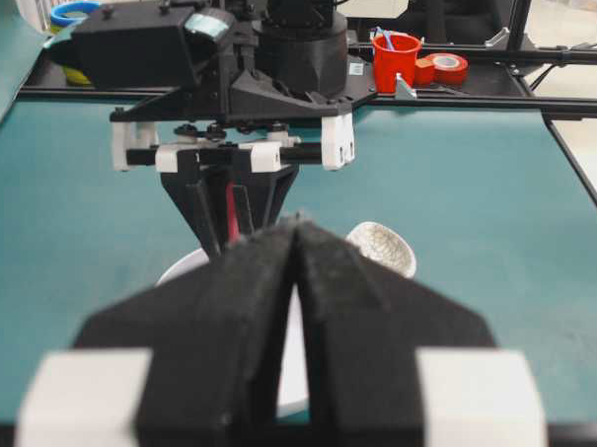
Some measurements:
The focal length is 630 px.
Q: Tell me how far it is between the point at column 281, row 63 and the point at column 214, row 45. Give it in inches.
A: 16.7 in
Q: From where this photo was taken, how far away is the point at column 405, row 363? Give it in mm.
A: 62 mm
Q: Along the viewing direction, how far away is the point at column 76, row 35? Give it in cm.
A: 29.6 cm
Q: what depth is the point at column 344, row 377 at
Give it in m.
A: 0.061 m
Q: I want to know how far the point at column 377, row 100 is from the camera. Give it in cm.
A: 78.3 cm
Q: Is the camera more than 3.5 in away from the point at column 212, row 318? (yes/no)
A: no
